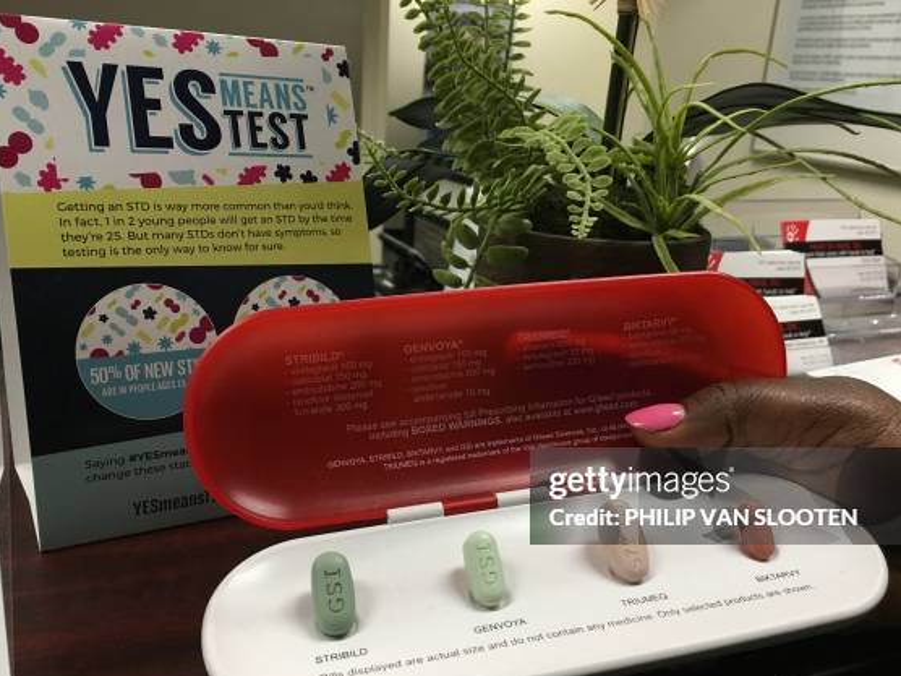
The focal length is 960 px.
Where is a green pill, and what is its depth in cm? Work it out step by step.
Position in the image: (333, 594)
Endpoints: (328, 553), (337, 637)
Size in pixels = sqrt((337 - 328)^2 + (637 - 553)^2) = 84 px
Real size ≈ 1.9 cm
Depth = focal length * real size / size in pixels = 960 * 1.9 / 84 = 21.7 cm
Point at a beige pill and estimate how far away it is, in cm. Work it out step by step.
Position in the image: (624, 547)
Endpoints: (610, 500), (636, 582)
Size in pixels = sqrt((636 - 610)^2 + (582 - 500)^2) = 86 px
Real size ≈ 2.2 cm
Depth = focal length * real size / size in pixels = 960 * 2.2 / 86 = 24.6 cm
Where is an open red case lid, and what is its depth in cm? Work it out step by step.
Position in the image: (452, 389)
Endpoints: (190, 443), (773, 321)
Size in pixels = sqrt((773 - 190)^2 + (443 - 321)^2) = 596 px
Real size ≈ 15.8 cm
Depth = focal length * real size / size in pixels = 960 * 15.8 / 596 = 25.4 cm
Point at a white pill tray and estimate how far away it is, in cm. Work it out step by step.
Position in the image: (514, 637)
Endpoints: (203, 647), (883, 579)
Size in pixels = sqrt((883 - 203)^2 + (647 - 579)^2) = 683 px
Real size ≈ 15.9 cm
Depth = focal length * real size / size in pixels = 960 * 15.9 / 683 = 22.3 cm
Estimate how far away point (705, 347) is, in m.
0.280
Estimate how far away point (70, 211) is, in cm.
25.8
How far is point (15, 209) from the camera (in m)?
0.253
